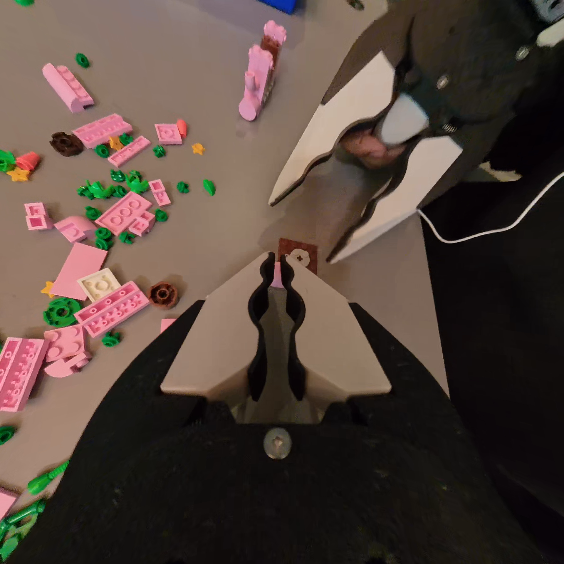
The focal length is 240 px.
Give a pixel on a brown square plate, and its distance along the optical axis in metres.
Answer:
(308, 248), 0.194 metres

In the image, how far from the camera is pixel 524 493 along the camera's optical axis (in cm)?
17.1

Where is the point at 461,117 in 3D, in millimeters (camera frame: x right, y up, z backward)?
(103, 95, -136)

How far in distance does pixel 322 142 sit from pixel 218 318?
0.12 m

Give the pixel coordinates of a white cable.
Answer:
(489, 232)

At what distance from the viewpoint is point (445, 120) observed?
5.53 inches

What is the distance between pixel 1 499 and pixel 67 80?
24.6 centimetres

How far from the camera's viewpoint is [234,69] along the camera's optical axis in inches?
9.12

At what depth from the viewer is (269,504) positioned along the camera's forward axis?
0.04m

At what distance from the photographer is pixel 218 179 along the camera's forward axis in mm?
189

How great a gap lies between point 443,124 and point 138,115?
21.5cm

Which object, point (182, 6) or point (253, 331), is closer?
point (253, 331)

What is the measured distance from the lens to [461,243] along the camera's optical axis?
8.73 inches

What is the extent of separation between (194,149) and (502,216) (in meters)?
0.26

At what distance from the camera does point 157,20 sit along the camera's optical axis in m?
0.22

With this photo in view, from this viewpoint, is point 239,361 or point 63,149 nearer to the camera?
point 239,361

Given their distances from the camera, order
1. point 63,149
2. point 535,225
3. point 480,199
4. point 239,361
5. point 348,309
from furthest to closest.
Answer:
point 480,199, point 535,225, point 63,149, point 348,309, point 239,361

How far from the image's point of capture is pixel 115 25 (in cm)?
20.3

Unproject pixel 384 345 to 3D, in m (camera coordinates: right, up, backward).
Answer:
(0.034, -0.021, -0.078)
